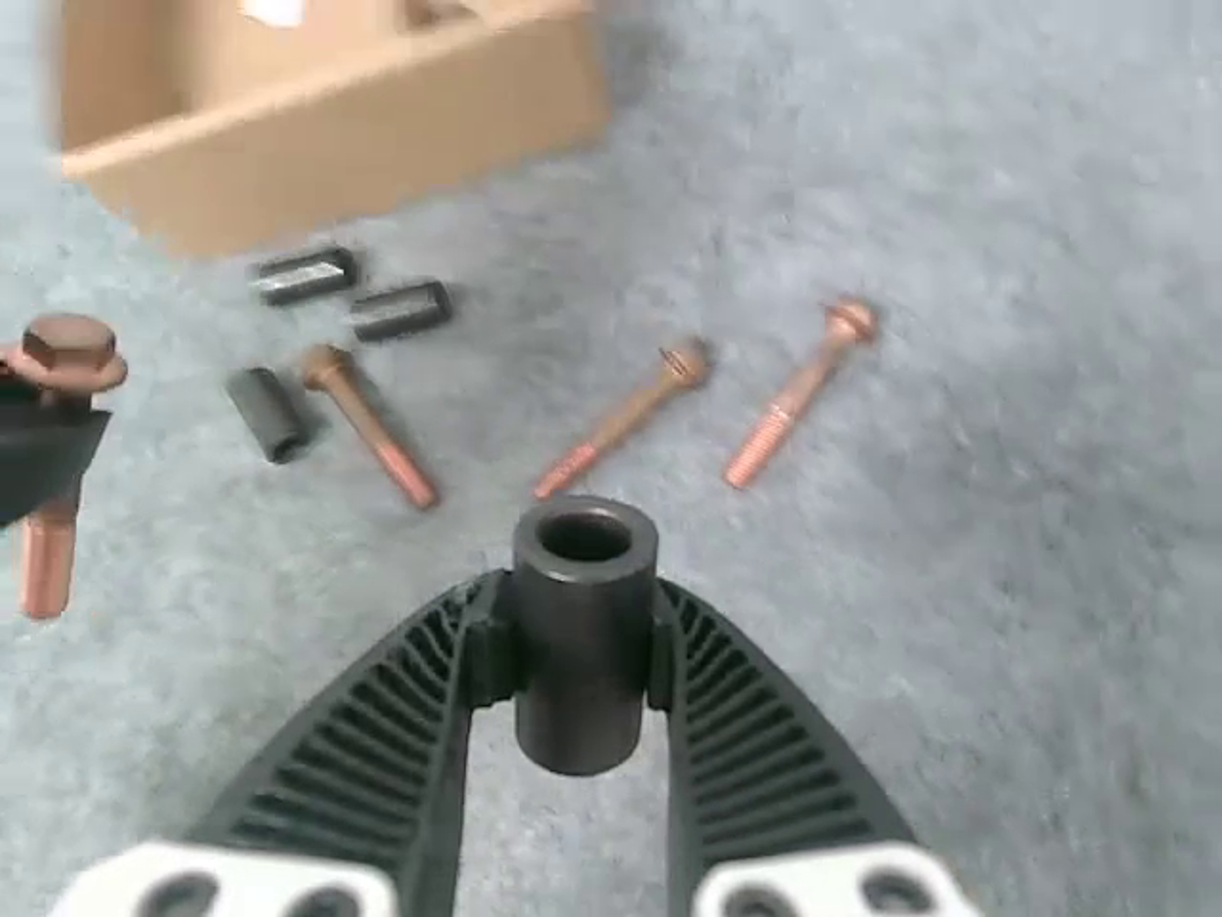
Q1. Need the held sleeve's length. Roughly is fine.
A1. 4 centimetres

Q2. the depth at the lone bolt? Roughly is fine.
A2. 31 centimetres

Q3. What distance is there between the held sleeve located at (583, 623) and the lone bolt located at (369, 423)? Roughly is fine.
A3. 22 centimetres

